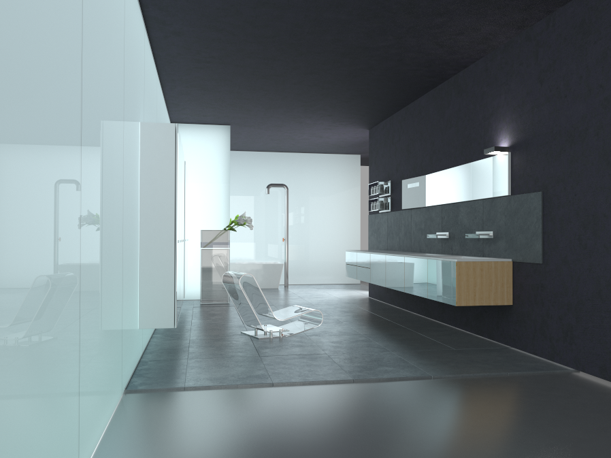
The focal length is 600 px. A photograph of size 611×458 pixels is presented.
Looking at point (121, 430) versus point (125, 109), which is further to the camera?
point (125, 109)

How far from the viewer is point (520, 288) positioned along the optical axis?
23.3 feet

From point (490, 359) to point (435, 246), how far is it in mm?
3271

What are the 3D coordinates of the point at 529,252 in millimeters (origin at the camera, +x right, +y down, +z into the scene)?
(2581, 274, 6874)

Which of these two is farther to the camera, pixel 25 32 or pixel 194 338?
pixel 194 338

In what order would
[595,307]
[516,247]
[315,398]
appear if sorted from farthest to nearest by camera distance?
[516,247], [595,307], [315,398]

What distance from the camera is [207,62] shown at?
27.9ft

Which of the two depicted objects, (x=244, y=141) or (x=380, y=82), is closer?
(x=380, y=82)

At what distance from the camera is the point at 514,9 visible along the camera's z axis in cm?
639

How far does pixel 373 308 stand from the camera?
1140 centimetres

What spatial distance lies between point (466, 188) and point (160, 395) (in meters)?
5.22

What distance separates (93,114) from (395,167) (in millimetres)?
8612

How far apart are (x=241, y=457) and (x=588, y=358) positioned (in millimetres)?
3804

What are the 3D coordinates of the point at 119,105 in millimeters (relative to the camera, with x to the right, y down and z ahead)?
(-1499, -993, 4908)

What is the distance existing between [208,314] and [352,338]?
3.43m

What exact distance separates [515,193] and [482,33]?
77.1 inches

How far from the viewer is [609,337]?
554 cm

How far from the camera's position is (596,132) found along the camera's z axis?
5737 mm

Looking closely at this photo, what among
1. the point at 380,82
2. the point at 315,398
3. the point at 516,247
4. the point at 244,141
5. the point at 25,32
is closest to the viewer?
the point at 25,32

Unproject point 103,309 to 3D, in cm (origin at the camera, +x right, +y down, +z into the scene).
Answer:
(-138, 55, 414)

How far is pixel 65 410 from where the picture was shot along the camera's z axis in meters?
3.01

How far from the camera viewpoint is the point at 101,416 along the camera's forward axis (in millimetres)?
4108

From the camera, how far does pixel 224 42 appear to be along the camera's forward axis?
7.61m
